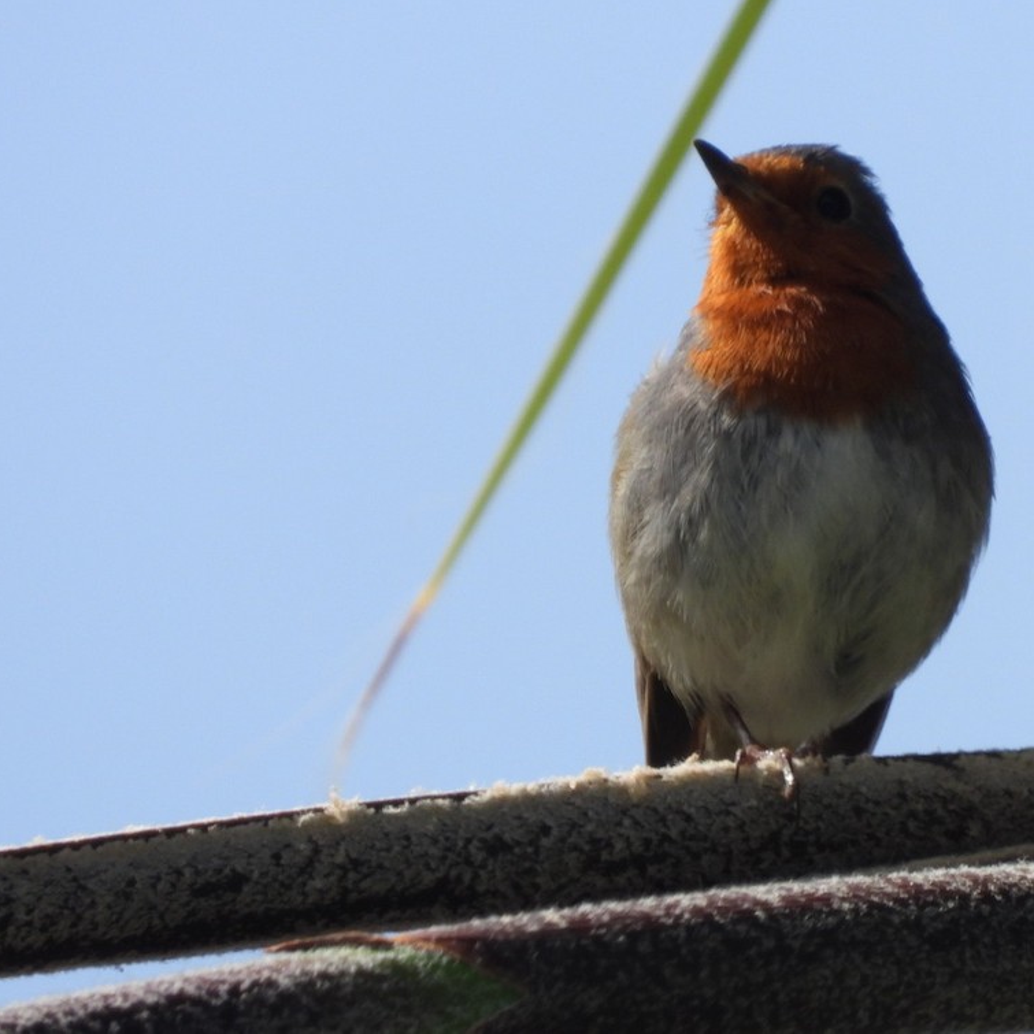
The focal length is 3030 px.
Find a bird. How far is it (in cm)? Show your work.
Location: (796, 475)
Endpoints: (786, 796), (826, 145)
Apparent span = sqrt((826 - 786)^2 + (796 - 145)^2) = 652 px
True span: about 11.5 cm
Depth = focal length * true span / apparent span = 3030 * 11.5 / 652 = 53.4 cm
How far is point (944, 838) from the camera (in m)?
0.32
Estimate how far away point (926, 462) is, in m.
0.53
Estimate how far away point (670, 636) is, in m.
0.54
